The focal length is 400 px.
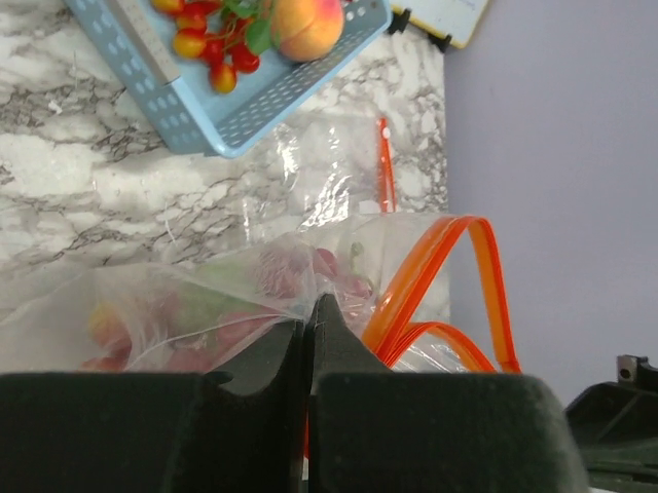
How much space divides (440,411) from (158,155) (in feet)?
1.16

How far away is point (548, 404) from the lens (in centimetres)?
3.2

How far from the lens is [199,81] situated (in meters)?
0.35

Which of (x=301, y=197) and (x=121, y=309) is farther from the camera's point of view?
(x=301, y=197)

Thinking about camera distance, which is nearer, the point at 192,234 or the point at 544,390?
the point at 544,390

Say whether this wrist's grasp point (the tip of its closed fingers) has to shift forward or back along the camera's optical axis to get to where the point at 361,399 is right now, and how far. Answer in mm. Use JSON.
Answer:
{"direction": "back", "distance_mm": 117}

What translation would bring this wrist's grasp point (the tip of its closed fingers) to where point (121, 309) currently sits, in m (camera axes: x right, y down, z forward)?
(-0.142, 0.022, 0.134)

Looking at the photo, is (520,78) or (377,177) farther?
(520,78)

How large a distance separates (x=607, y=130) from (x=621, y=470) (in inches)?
24.08

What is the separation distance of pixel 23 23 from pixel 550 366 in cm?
85.7

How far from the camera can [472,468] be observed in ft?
0.09

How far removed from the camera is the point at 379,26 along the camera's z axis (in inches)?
17.15

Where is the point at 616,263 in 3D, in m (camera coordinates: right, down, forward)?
(0.465, 0.019, 0.654)

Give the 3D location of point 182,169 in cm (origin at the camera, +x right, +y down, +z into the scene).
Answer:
(-13.2, -7.2, 35.2)

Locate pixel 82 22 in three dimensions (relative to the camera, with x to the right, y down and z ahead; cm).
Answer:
(-17.5, -16.1, 27.8)

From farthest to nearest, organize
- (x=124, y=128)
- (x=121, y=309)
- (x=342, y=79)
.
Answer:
(x=342, y=79) > (x=124, y=128) > (x=121, y=309)

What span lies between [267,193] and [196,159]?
87 millimetres

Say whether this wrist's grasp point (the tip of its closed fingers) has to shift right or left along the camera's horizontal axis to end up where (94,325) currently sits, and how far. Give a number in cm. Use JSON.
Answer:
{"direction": "left", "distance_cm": 16.1}

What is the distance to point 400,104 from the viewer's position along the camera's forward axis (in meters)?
0.63

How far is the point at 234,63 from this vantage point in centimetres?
35.4

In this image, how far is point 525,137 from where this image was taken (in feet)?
2.34

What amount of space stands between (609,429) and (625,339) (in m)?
0.56

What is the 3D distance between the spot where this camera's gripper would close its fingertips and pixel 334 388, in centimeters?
11.7

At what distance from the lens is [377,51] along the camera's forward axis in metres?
0.57

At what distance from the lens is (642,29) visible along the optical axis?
59.2 centimetres

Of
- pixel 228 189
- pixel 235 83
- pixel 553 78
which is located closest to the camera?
pixel 235 83

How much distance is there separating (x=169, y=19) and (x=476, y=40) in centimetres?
60.8
